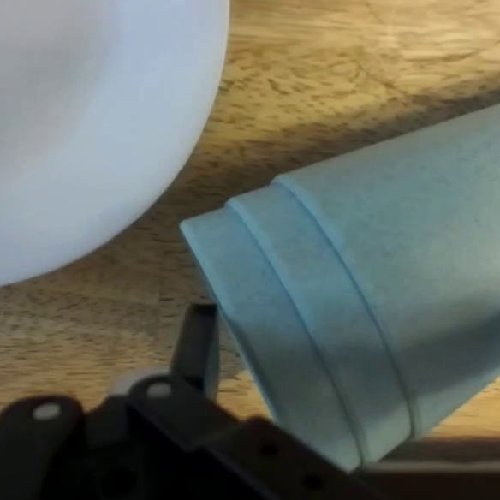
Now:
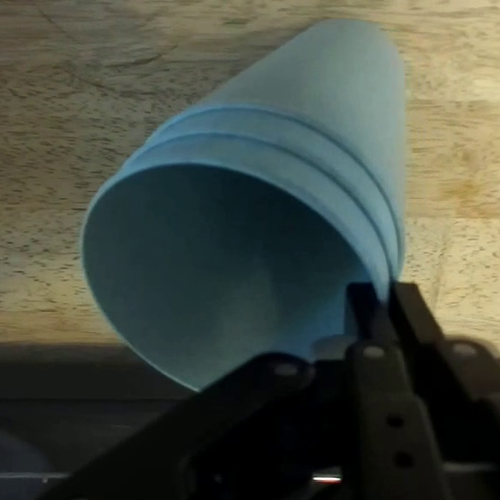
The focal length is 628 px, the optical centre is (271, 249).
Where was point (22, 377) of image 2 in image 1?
hidden
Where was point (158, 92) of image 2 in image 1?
[461, 101]
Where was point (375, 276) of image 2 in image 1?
moved
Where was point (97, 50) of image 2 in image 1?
[402, 35]
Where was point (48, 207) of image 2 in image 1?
hidden
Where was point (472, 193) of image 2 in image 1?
out of view
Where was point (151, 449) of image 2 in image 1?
on the gripper
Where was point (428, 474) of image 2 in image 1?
on the gripper
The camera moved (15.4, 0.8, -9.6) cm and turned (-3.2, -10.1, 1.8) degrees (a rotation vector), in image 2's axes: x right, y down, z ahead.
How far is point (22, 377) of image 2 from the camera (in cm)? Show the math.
Match in image 1: hidden, so can't triangulate
Depth by eye ≈ 32.6 cm
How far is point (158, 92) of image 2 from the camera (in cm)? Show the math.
Match in image 1: (461, 101)
Lens distortion: small
Corrected for the turn = (461, 101) rotated by (3.2, 10.1, -1.8) degrees = (588, 43)
Disparity in x = 588 - 158 = 430 px
Pixels from centre = 588 - 271 = 317 px
Depth = (focal length × move right - pixels from centre × move ahead) / disparity = (628 × 15.4 - 317 × (-9.6)) / 430 = (9671.2 - (-3043.2)) / 430 = 12714.4 / 430 = 29.6 cm
